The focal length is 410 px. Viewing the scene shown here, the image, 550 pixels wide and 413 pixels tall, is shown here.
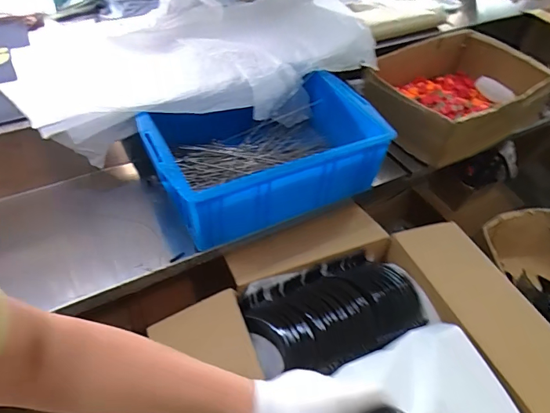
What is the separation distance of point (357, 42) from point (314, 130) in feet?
0.864

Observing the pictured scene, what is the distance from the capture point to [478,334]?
844mm

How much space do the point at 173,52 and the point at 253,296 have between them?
547 millimetres

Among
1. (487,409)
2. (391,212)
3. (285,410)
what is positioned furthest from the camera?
(391,212)

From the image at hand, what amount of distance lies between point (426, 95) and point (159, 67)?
0.685m

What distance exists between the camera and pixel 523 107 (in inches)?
36.94

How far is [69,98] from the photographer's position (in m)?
1.127

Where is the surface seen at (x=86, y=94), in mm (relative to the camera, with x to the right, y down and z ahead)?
(-514, -306, 1109)

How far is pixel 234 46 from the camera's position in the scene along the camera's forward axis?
0.900 meters

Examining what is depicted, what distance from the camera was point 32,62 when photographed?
3.437 feet

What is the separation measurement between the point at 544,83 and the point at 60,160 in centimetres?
108.4

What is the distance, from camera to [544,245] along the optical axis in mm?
1084

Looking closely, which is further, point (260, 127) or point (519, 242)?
point (519, 242)

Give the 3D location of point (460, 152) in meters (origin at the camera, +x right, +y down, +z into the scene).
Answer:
(0.429, -0.124, 0.940)

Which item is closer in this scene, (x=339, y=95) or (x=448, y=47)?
(x=339, y=95)

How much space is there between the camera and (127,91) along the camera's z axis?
3.506 ft

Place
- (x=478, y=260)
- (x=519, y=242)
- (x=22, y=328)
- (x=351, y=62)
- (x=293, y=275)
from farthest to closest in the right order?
(x=519, y=242)
(x=351, y=62)
(x=478, y=260)
(x=293, y=275)
(x=22, y=328)

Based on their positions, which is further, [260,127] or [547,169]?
[547,169]

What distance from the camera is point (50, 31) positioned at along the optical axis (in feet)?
3.171

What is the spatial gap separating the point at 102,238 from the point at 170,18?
21.34 inches

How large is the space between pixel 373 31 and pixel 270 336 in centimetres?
77.5

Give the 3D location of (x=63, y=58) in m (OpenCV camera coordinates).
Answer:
(-0.536, -0.374, 1.030)

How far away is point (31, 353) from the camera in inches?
13.27
